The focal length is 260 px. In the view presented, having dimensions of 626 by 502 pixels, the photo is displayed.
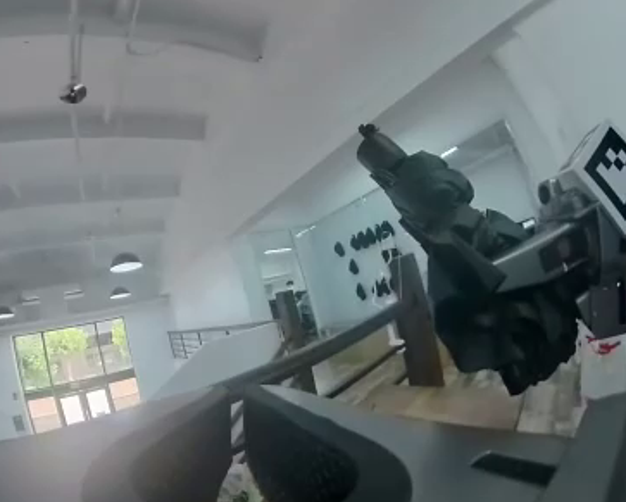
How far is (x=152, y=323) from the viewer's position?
493.4 centimetres

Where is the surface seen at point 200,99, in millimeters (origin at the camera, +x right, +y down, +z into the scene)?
(-1199, -1808, 2601)

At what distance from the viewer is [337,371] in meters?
3.426

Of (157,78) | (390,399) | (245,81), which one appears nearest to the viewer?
(390,399)

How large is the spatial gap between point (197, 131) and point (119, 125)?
1.014 meters

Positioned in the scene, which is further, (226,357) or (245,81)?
(245,81)

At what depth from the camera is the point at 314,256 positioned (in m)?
4.516

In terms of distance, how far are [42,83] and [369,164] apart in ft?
9.854

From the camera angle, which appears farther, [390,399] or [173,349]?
[173,349]

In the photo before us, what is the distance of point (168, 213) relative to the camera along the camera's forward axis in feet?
14.986

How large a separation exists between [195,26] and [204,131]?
1.528 meters

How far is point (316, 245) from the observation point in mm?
4528

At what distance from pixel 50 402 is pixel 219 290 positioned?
204.79 inches

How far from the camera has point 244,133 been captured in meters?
2.561

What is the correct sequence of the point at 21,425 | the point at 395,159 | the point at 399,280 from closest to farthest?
the point at 395,159 < the point at 399,280 < the point at 21,425

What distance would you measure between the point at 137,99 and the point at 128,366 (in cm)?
535.9

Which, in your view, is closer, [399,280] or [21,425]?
[399,280]

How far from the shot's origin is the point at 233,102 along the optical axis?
2.595 meters

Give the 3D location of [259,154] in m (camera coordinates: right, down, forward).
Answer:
(-0.490, -0.957, 2.454)

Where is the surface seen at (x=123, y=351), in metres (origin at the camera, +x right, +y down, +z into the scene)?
(-4.037, 2.261, 4.443)

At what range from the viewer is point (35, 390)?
126.90 inches

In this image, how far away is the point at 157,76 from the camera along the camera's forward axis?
2.003 metres

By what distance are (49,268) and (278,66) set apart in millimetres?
5745
